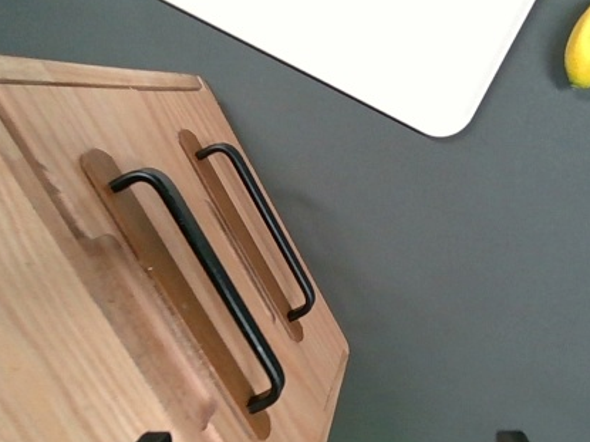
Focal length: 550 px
<question>From the camera, how far is the spot at pixel (x=63, y=427)?</question>
<answer>~31.1 centimeters</answer>
<question>Estimate depth: the spot at pixel (x=518, y=229).</question>
<answer>~55.8 centimeters</answer>
<question>Give an estimate of the distance between the spot at pixel (x=91, y=104) and the spot at pixel (x=63, y=427).</question>
<answer>~19.8 centimeters</answer>
<question>What's the depth to the spot at pixel (x=37, y=215)?</question>
<answer>~27.9 centimeters</answer>
